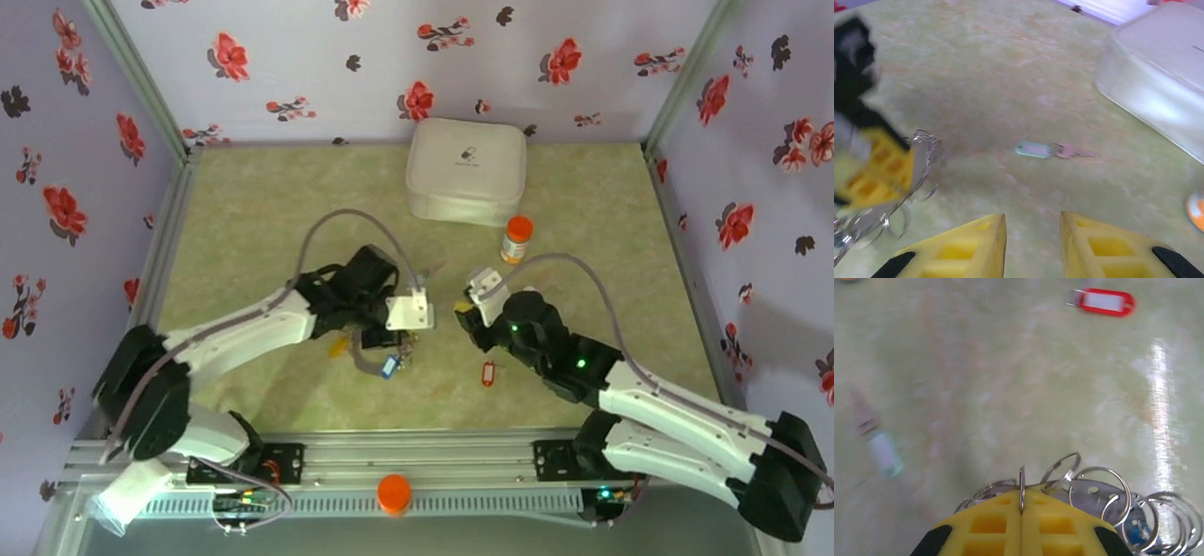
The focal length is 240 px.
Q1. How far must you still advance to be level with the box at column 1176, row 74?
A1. 24.4 cm.

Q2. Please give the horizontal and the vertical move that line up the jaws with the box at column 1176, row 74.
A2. Right: 18.9 cm and up: 0.8 cm.

